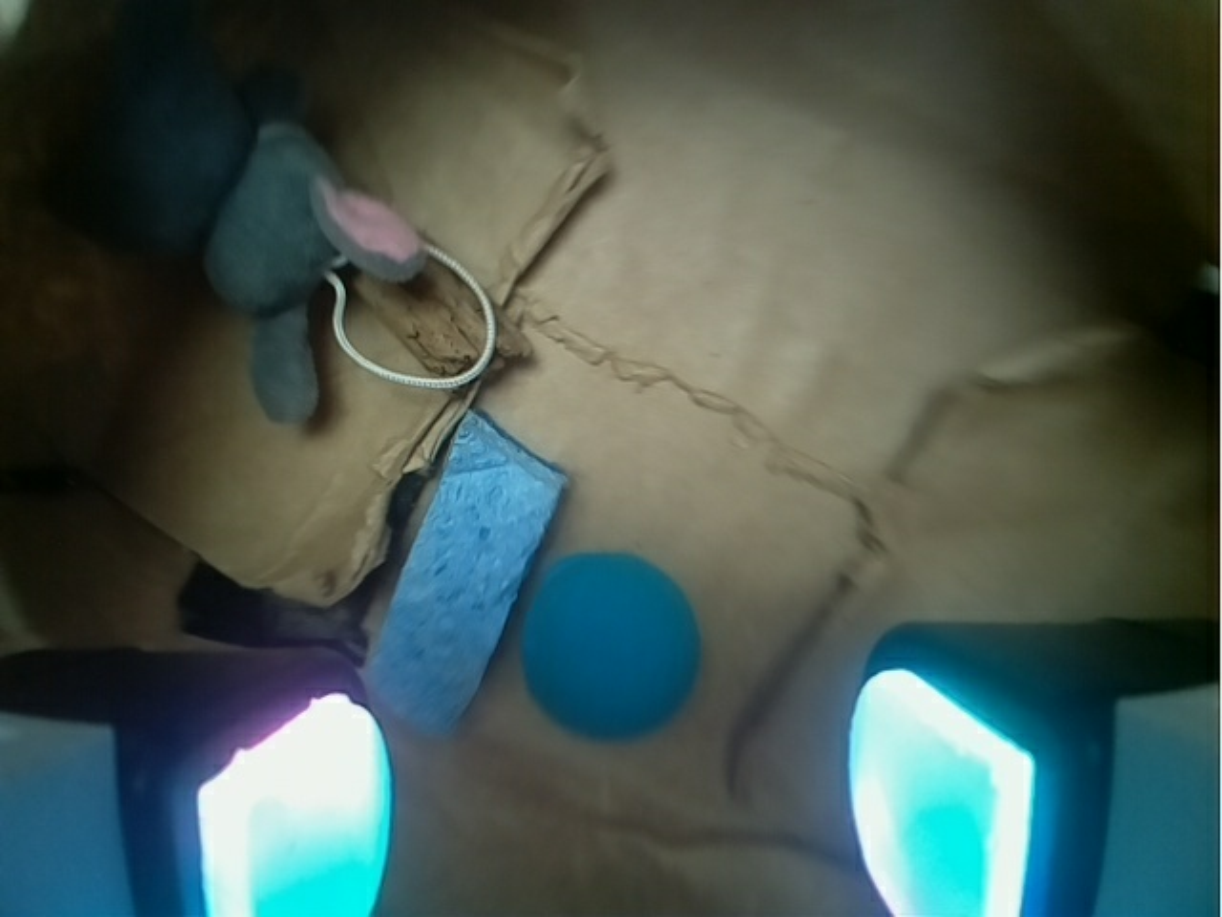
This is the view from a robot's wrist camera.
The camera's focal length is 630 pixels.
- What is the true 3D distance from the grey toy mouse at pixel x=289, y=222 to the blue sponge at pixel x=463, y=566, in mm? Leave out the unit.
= 79
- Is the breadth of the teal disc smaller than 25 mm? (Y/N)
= N
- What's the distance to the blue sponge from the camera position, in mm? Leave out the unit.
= 140
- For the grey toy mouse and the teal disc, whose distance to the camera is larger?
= teal disc
